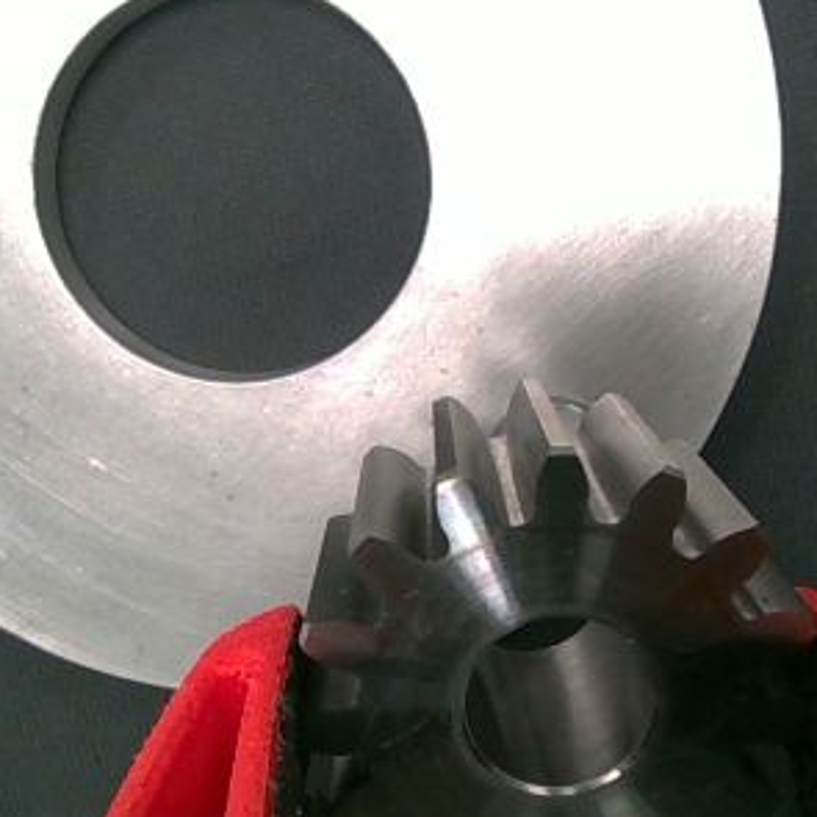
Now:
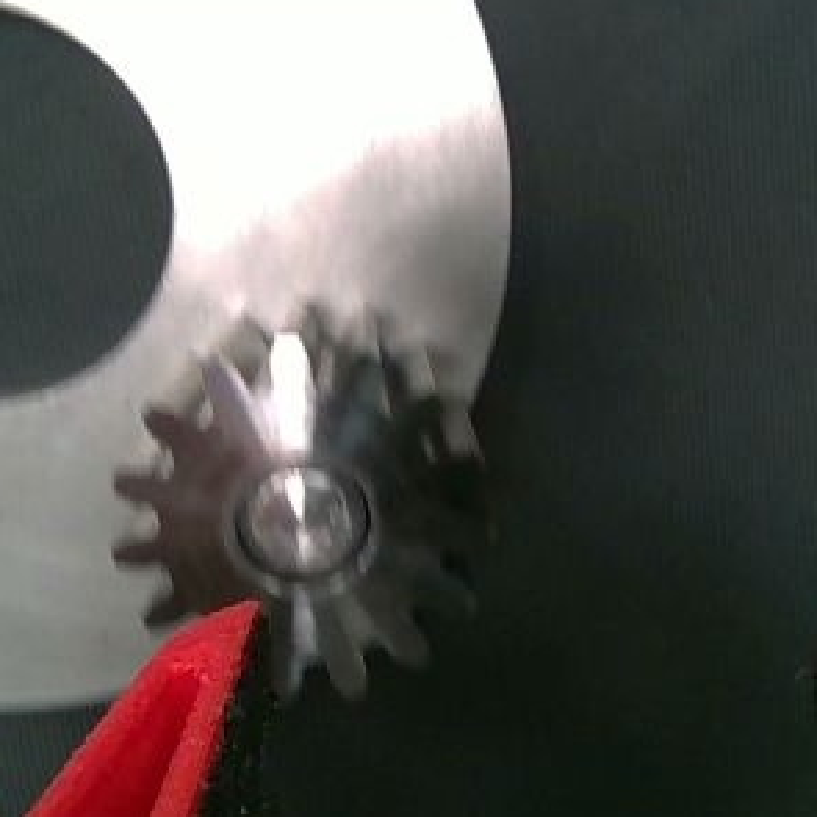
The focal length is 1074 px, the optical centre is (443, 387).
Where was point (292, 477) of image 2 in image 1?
moved
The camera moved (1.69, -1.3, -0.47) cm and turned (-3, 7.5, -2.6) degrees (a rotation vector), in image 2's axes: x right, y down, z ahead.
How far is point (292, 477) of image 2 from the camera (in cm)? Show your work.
Same point in image 1: it moved, so can't triangulate
Estimated depth ~ 11.4 cm
